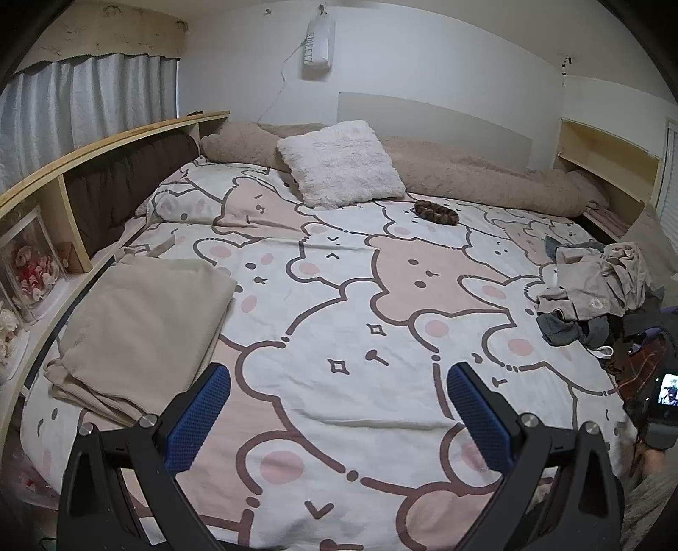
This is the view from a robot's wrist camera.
### For this image, is the point at (428, 157) less than 72 inches away from the camera?
yes

### What is the depth value of the point at (410, 394)?
12.6 inches

### Depth to the point at (524, 315), please.
17.9 inches

### Where along the depth axis is the point at (252, 452), counting from the camera?
9.4 inches

### Quick sanity check: the point at (367, 331) more than 9 inches out from the camera?
yes

### I'd like the distance from the camera to the point at (271, 242).
24.5 inches

